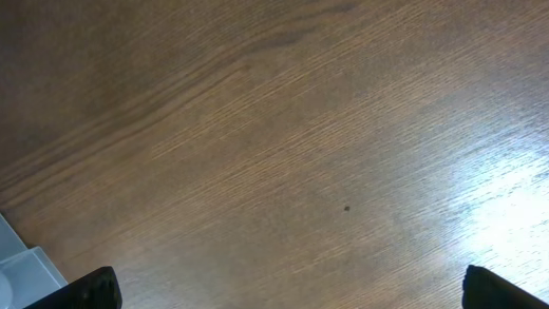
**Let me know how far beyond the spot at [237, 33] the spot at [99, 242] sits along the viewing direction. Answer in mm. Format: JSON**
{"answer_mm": 44}

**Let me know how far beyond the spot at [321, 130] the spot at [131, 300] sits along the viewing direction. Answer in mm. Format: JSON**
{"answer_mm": 45}

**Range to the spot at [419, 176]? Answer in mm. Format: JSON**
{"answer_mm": 291}

